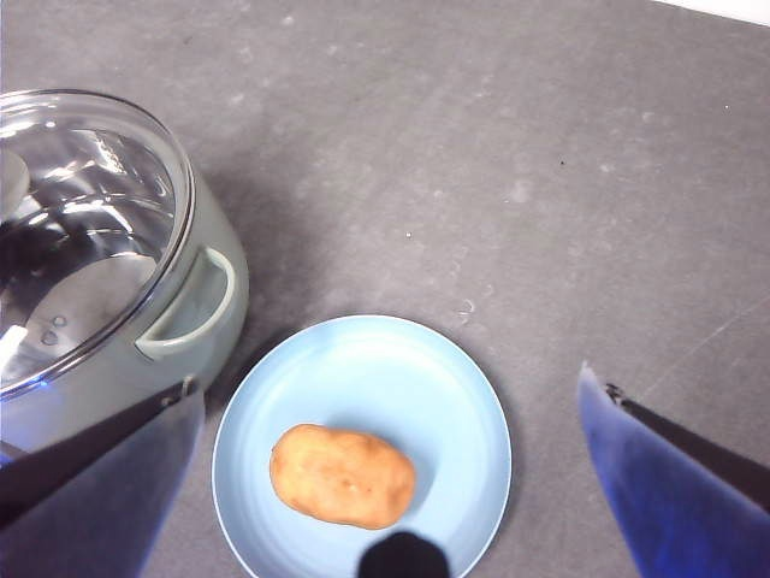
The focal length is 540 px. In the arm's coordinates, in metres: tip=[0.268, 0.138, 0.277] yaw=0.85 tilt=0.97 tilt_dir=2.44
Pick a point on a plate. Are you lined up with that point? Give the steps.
Plate: pixel (397, 363)
Spot straight below the gripper: (397, 558)
Offset right in the image ≈ -0.001 m
Offset up in the image ≈ 0.133 m
Image right, in the arm's axes = (cos(yaw), sin(yaw)) = (cos(0.85), sin(0.85)) = (0.660, 0.751)
Image up, in the arm's axes = (-sin(yaw), cos(yaw)) = (-0.751, 0.660)
Move = offset right · image right + offset up · image up = -0.001 · (0.660, 0.751) + 0.133 · (-0.751, 0.660) = (-0.101, 0.087) m
Goal = tip + move = (0.268, 0.138) + (-0.101, 0.087) = (0.167, 0.225) m
Distance to move = √((-0.101)² + 0.087²) = 0.133 m
Lined up (within 0.02 m)? 0.133 ≥ 0.02, so no
